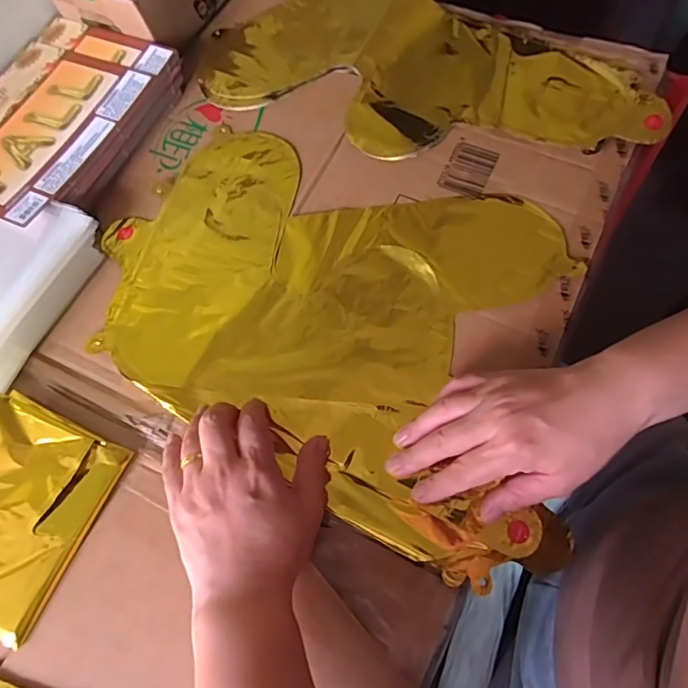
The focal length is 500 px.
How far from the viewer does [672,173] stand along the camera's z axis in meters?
1.499

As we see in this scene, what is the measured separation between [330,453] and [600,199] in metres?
0.321

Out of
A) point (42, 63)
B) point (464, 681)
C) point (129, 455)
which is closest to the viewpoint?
point (129, 455)

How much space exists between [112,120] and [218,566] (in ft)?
1.367

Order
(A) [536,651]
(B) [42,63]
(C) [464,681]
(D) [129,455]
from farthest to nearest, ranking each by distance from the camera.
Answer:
(B) [42,63] → (C) [464,681] → (A) [536,651] → (D) [129,455]

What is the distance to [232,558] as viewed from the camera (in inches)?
11.52

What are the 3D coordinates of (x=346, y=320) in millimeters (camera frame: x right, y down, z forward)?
(3, -19, 407)

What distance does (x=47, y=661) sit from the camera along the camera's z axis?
0.336 metres

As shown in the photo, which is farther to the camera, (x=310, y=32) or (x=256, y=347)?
(x=310, y=32)

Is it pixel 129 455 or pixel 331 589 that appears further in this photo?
pixel 129 455

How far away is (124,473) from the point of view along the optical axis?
378 millimetres

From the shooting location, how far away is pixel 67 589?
350mm

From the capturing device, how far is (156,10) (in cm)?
50.8

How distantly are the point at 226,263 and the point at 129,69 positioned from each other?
24.1 centimetres

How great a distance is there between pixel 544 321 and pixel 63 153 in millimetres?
451

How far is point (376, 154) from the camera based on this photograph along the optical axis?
0.468 m

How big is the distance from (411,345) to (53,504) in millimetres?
285

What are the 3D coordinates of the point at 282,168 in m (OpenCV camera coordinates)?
(-0.056, -0.162, 0.473)

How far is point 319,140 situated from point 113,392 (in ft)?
0.956

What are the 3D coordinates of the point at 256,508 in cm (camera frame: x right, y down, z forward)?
(-5.3, 10.1, 30.7)

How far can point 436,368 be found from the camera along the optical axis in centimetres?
38.5

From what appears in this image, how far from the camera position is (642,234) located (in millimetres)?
1568

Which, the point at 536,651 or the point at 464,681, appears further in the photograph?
the point at 464,681
